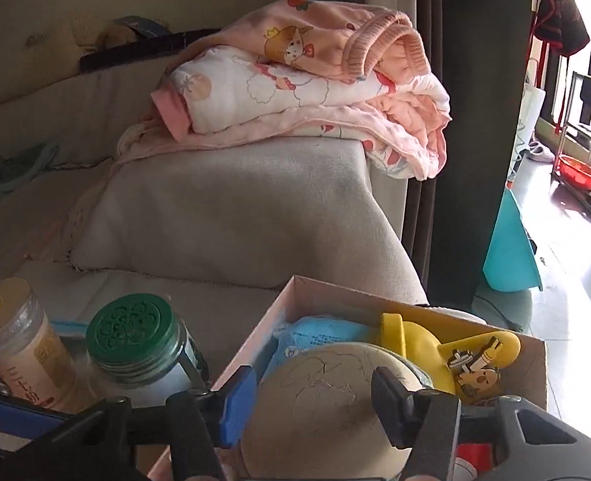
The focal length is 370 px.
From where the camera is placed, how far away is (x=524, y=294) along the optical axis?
111.2 centimetres

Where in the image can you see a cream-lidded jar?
[13, 334]

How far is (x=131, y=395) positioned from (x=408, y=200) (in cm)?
65.1

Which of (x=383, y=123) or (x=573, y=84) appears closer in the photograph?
(x=383, y=123)

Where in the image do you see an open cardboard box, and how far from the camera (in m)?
[272, 310], 0.255 m

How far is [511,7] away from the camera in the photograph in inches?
23.15

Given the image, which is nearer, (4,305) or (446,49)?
(4,305)

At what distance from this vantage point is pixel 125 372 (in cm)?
20.5

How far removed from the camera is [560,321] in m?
1.004

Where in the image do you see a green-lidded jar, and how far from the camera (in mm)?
(137, 344), 211 mm

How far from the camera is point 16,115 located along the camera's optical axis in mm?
953

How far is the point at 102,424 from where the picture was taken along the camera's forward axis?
7.5 centimetres

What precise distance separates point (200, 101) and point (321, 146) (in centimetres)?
11.4

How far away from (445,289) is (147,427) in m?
1.055

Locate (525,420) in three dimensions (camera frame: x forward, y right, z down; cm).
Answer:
(7.0, 5.5, 4.2)

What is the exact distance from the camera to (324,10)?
1.119 feet

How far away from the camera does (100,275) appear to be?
404mm

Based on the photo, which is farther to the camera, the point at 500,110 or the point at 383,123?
the point at 500,110

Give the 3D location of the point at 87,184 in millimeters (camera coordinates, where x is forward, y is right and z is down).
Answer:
(814, -508, -150)

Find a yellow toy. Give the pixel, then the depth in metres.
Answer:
(414,344), 0.207 metres

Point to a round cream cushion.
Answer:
(322, 409)

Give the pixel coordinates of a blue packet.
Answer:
(308, 337)

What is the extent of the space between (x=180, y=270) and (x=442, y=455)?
34.7 centimetres
